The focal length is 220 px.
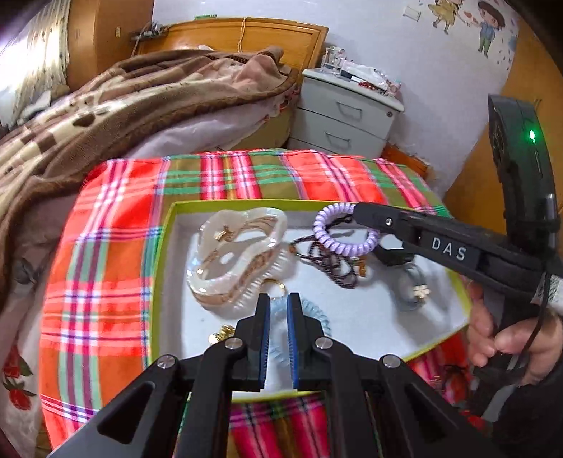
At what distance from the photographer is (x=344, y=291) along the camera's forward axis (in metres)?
0.181

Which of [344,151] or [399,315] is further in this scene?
[344,151]

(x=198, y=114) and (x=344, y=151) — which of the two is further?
(x=344, y=151)

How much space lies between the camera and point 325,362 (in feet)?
0.213

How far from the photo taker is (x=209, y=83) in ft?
1.599

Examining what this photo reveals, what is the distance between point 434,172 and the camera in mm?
1115

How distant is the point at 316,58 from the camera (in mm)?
885

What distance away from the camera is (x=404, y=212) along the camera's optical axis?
0.132 metres

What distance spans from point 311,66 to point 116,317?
1.251 m

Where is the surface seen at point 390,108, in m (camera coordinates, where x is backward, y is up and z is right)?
(-0.669, 0.457, 0.408)

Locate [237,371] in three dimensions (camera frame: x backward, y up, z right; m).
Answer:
(-0.060, -0.046, -0.014)

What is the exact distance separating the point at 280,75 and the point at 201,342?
0.867 meters

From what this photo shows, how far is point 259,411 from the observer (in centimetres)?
10.7

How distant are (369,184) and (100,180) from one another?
0.372 m

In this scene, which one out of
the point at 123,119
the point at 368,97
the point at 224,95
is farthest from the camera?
the point at 368,97

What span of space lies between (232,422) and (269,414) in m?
0.025

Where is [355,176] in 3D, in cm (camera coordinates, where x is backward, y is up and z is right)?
(-30.4, 7.8, 10.8)

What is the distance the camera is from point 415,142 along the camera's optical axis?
106.7 centimetres

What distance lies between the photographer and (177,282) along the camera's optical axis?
15.5cm

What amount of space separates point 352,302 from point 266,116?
69.2cm

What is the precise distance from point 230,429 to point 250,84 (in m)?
0.798

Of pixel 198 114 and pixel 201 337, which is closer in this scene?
pixel 201 337

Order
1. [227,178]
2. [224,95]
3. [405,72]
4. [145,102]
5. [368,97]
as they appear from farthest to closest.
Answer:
[405,72] > [368,97] > [224,95] > [145,102] > [227,178]
